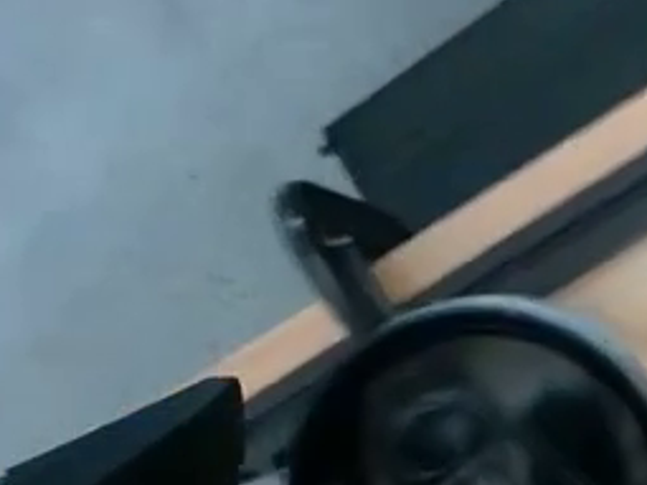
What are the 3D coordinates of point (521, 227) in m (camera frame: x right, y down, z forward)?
(0.060, -0.005, 0.243)

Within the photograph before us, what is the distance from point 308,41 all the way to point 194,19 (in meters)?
0.189

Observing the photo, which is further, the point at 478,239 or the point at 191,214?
the point at 191,214

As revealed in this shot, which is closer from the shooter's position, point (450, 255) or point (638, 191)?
point (638, 191)

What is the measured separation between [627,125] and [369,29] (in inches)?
37.80

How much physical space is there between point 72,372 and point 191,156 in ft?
1.207

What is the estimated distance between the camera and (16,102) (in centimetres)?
137.5

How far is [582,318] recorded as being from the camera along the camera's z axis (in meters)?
0.248

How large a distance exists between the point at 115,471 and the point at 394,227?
203 millimetres

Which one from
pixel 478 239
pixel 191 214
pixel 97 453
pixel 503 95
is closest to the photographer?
pixel 97 453

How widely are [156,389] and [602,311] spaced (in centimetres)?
105.0

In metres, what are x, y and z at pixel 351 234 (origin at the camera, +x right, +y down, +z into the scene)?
(0.010, -0.002, 0.261)

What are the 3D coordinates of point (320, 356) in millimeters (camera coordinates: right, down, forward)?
(0, 35, 255)

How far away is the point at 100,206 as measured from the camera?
1.295m

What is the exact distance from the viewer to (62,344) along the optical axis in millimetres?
1294

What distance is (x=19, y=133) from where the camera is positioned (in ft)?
4.482

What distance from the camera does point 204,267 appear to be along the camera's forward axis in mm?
1218

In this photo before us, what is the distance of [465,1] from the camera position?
111.9 cm

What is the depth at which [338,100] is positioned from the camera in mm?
1170

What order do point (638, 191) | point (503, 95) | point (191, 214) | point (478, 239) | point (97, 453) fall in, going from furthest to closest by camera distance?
point (191, 214)
point (503, 95)
point (478, 239)
point (638, 191)
point (97, 453)

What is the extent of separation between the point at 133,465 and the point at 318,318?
0.195 meters

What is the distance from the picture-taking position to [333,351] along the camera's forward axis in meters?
0.250
